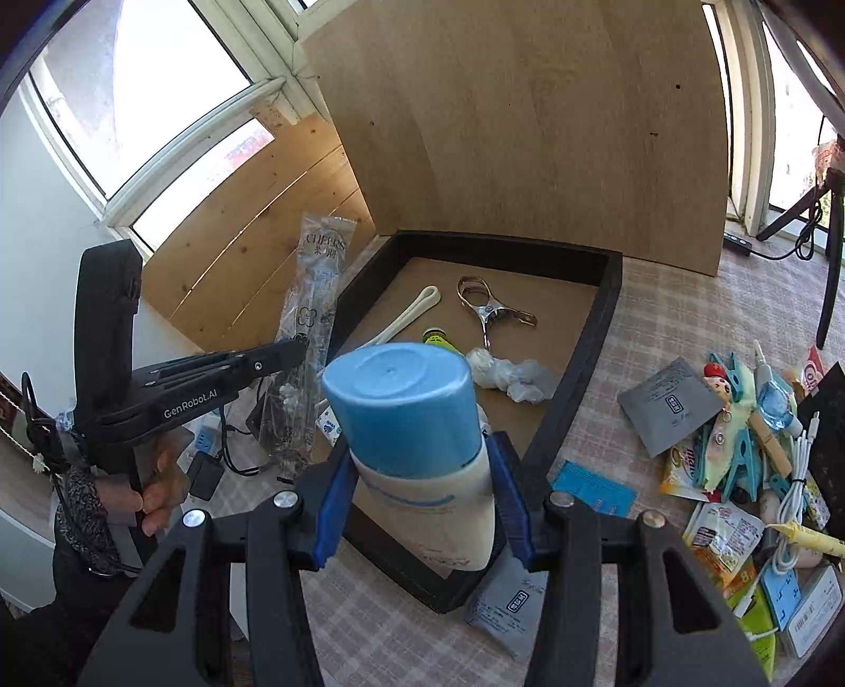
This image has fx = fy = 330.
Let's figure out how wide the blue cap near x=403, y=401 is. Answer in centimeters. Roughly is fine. 4
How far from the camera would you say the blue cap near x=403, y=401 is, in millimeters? 81
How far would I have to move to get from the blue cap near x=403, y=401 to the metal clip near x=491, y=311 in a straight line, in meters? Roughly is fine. 0.27
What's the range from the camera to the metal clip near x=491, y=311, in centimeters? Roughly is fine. 34
